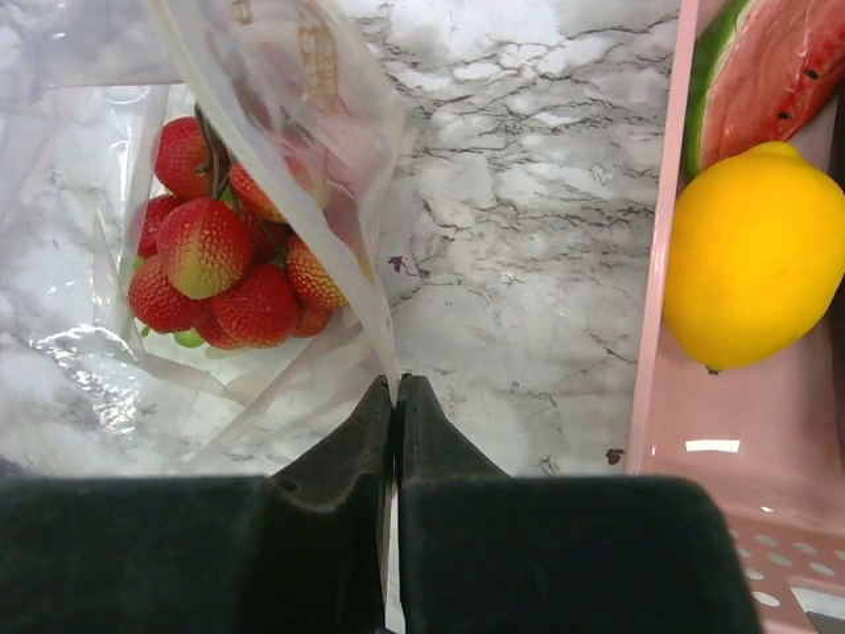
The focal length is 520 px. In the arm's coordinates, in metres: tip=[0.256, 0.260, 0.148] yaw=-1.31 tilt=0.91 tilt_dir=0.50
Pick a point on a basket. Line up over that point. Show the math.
Basket: pixel (749, 432)
Spot straight below the gripper: (490, 357)
Gap right in the picture ≈ 0.123 m
Gap up in the picture ≈ -0.035 m
Picture right, in the arm's axes = (cos(yaw), sin(yaw)) = (cos(-1.31), sin(-1.31)) = (0.258, -0.966)
Picture up, in the arm's axes = (-sin(yaw), cos(yaw)) = (0.966, 0.258)
Move = gap right * picture right + gap up * picture up = 0.123 * (0.258, -0.966) + (-0.035) * (0.966, 0.258) = (-0.002, -0.128) m
Goal = tip + move = (0.256, 0.260) + (-0.002, -0.128) = (0.254, 0.132) m
Length of the move = sqrt((-0.002)^2 + (-0.128)^2) = 0.128 m
Lined up before moving (within 0.02 m)? 0.128 >= 0.02, so no
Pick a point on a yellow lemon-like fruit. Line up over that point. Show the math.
Yellow lemon-like fruit: pixel (755, 270)
Spot straight below the gripper: (490, 357)
Gap right in the picture ≈ 0.109 m
Gap up in the picture ≈ 0.036 m
Picture right, in the arm's axes = (cos(yaw), sin(yaw)) = (cos(-1.31), sin(-1.31)) = (0.258, -0.966)
Picture up, in the arm's axes = (-sin(yaw), cos(yaw)) = (0.966, 0.258)
Move = gap right * picture right + gap up * picture up = 0.109 * (0.258, -0.966) + 0.036 * (0.966, 0.258) = (0.063, -0.096) m
Goal = tip + move = (0.256, 0.260) + (0.063, -0.096) = (0.319, 0.164) m
Length of the move = sqrt(0.063^2 + (-0.096)^2) = 0.115 m
Lined up before moving (within 0.02 m)? 0.115 >= 0.02, so no
